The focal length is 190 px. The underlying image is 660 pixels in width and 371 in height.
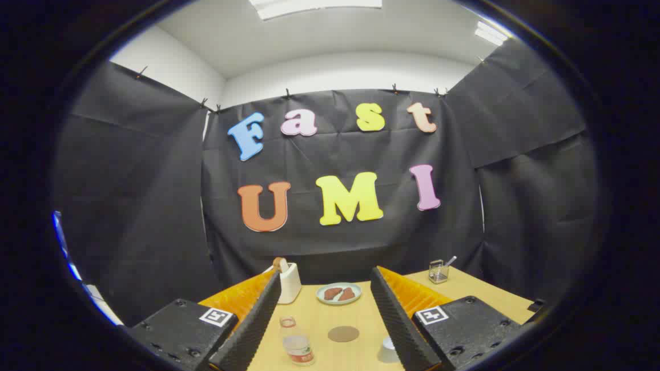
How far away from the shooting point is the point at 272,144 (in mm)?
1023

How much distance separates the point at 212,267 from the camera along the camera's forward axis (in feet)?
2.627

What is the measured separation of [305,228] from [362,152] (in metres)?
0.560

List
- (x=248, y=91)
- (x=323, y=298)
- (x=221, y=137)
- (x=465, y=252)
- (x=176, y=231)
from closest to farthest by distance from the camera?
(x=323, y=298)
(x=176, y=231)
(x=465, y=252)
(x=221, y=137)
(x=248, y=91)

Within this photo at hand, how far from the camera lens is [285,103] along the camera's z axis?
1121 mm

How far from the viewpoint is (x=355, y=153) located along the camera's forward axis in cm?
101.0

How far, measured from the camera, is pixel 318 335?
1.127 ft

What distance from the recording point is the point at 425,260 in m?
0.854

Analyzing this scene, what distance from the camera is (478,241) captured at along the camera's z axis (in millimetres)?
859

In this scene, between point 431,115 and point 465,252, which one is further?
point 431,115

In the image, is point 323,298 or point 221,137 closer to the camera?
point 323,298

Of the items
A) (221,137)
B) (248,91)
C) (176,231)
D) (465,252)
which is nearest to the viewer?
(176,231)

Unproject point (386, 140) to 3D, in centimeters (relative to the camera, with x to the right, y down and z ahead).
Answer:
(32.8, -30.8, 103.5)

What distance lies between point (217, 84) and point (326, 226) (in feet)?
6.987

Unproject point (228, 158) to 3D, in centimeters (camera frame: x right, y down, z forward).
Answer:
(-60.8, -19.9, 100.5)

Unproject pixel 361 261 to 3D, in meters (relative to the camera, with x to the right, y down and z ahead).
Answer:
(0.158, 0.427, 0.849)

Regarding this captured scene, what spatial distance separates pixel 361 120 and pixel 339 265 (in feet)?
3.096

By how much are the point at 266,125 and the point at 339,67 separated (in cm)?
109.2

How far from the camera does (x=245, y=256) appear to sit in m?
0.852

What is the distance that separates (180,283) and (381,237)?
1076 mm

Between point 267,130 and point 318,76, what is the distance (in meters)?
0.907

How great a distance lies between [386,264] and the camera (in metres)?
0.849
